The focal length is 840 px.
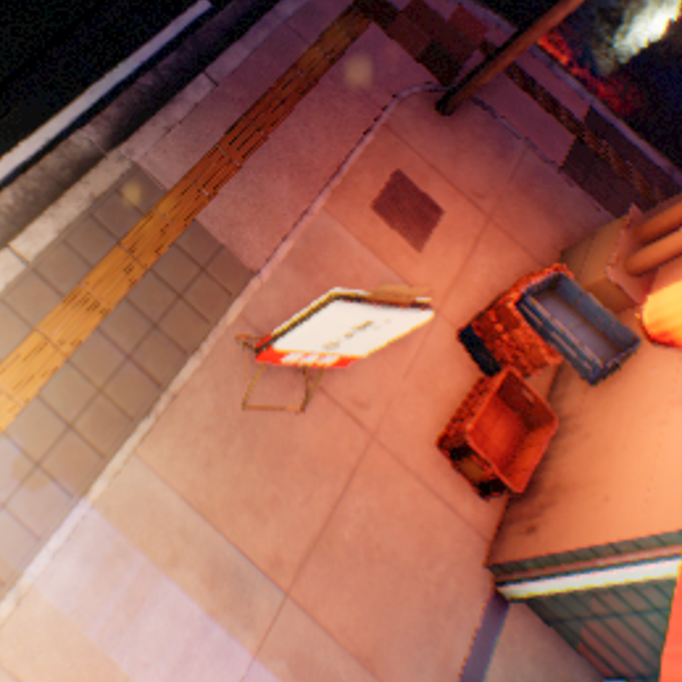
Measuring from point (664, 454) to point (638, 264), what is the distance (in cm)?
219

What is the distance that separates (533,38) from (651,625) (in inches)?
201

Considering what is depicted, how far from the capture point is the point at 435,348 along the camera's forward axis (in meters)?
8.23

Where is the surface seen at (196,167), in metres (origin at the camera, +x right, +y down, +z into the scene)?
(-1.32, -1.57, 7.41)

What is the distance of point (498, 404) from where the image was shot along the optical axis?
27.5 feet

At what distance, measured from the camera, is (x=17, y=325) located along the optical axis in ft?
20.1

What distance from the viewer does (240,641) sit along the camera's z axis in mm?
6402

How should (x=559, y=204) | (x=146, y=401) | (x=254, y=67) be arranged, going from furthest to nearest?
(x=559, y=204) → (x=254, y=67) → (x=146, y=401)

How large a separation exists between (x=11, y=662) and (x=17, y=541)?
2.22ft

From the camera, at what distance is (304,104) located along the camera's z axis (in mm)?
8385

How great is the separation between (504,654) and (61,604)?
3564 millimetres

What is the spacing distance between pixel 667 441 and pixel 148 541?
3.81m

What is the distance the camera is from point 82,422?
20.4ft

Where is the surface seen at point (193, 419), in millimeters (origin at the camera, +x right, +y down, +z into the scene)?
(-1158, 562, 6686)

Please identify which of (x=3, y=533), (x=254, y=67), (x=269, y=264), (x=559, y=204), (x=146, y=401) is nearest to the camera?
(x=3, y=533)

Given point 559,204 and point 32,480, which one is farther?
point 559,204

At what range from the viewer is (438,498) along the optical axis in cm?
770

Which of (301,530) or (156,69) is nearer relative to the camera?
(301,530)

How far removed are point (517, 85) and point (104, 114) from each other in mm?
5444

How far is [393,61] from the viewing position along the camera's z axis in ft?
30.6

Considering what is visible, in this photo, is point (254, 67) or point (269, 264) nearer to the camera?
point (269, 264)

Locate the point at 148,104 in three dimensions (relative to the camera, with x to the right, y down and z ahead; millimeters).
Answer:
(-1825, -2235, 7593)

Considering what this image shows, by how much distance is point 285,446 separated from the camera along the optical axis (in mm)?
7058
